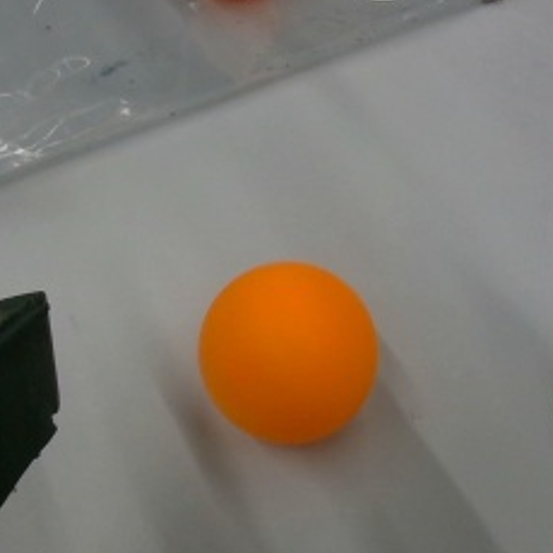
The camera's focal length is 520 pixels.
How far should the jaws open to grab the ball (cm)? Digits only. 3.8
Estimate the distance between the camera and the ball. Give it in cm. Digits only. 10.2
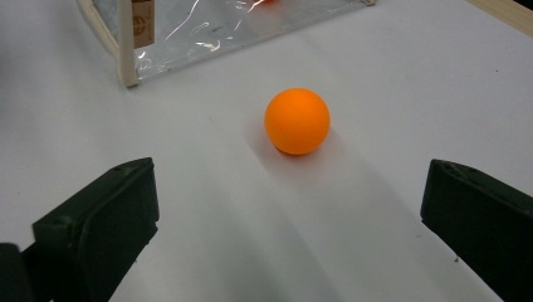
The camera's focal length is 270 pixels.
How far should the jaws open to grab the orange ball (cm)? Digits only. 3.8
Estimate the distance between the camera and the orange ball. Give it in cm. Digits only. 15.3
